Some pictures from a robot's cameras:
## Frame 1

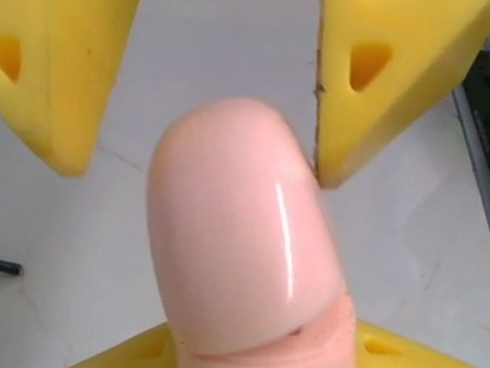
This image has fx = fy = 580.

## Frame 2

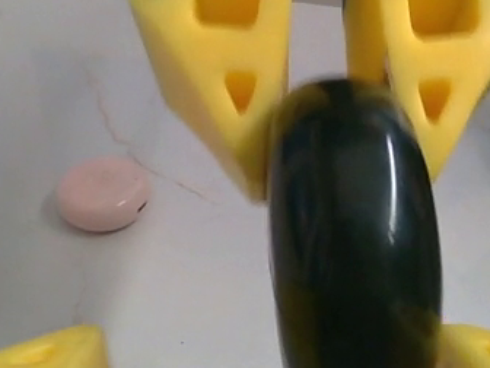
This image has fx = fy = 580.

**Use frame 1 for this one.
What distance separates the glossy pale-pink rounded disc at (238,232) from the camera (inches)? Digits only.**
2

